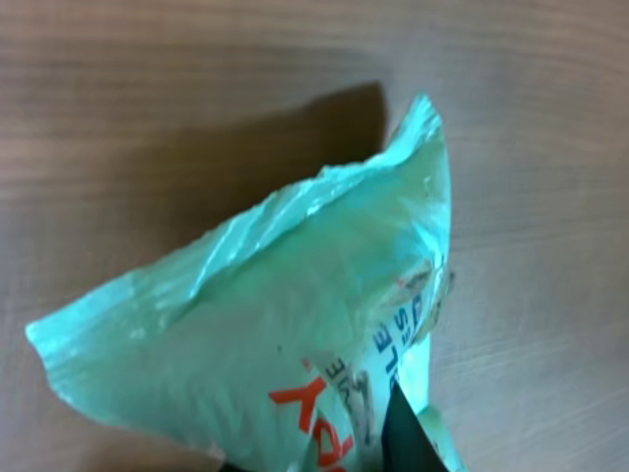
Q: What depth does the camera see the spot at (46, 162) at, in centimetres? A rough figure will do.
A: 8cm
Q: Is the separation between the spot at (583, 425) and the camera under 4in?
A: No
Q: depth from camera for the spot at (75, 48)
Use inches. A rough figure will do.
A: 3in
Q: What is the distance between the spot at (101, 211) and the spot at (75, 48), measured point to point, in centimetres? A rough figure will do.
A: 3cm
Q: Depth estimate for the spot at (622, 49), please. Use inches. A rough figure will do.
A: 5in
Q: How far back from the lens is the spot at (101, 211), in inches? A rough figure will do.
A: 3in
